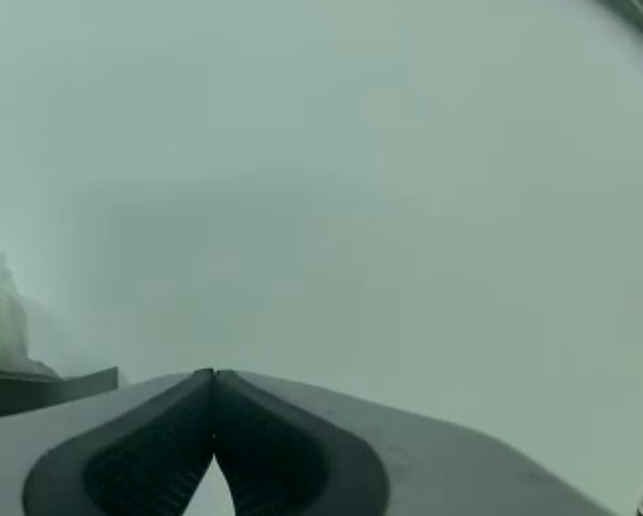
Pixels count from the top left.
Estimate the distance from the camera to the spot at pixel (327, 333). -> Approx. 27.0 cm.
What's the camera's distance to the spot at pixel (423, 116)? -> Approx. 36.7 cm.
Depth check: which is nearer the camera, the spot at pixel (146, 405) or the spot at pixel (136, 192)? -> The spot at pixel (146, 405).
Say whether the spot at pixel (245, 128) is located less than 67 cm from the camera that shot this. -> Yes.
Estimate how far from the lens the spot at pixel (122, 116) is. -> Approx. 24.6 cm.
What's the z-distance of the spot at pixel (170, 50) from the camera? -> Approx. 28.1 cm.
